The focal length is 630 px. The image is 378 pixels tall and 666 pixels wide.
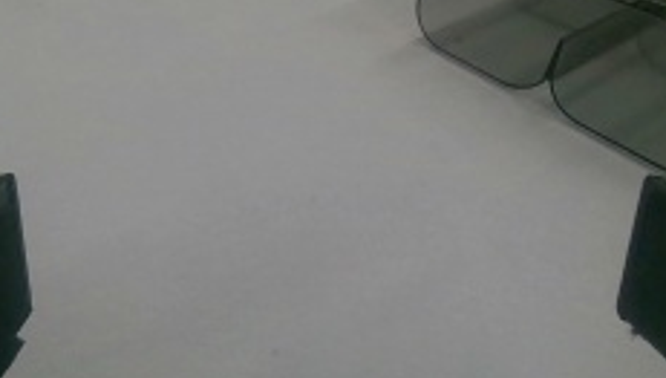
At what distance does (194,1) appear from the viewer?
272 mm

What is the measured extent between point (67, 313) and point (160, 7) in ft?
0.53

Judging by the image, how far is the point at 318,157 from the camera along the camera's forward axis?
19.9 cm

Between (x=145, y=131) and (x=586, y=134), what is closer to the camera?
(x=145, y=131)

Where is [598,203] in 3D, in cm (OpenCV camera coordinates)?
(7.8, 0.4, 19.8)

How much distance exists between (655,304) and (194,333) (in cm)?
9.9

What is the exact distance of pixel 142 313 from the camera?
0.485ft

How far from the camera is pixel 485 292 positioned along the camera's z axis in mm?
167

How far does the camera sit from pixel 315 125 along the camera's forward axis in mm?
212

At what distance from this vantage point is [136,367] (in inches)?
5.37

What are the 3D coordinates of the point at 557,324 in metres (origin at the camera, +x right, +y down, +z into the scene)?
(0.055, 0.033, 0.162)

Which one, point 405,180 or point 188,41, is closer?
point 405,180

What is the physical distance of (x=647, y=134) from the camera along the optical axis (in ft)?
0.69

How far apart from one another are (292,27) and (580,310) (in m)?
0.16

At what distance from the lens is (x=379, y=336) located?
0.499ft

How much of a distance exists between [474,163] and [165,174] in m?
0.10

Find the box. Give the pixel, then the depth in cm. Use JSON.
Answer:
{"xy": [655, 30], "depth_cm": 19.3}

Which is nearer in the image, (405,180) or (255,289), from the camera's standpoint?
(255,289)
